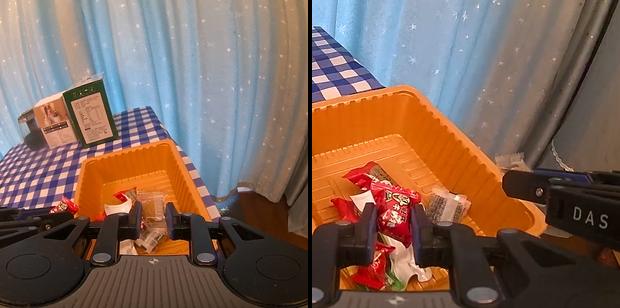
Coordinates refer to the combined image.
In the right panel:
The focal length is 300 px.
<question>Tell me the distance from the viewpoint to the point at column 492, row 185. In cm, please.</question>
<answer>33.5</answer>
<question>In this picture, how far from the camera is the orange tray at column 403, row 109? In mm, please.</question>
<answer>412</answer>
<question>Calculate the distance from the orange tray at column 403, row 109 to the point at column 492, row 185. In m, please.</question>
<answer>0.172</answer>
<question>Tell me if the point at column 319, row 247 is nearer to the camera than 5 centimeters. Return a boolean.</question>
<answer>false</answer>
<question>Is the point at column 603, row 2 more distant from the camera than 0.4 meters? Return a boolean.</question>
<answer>true</answer>
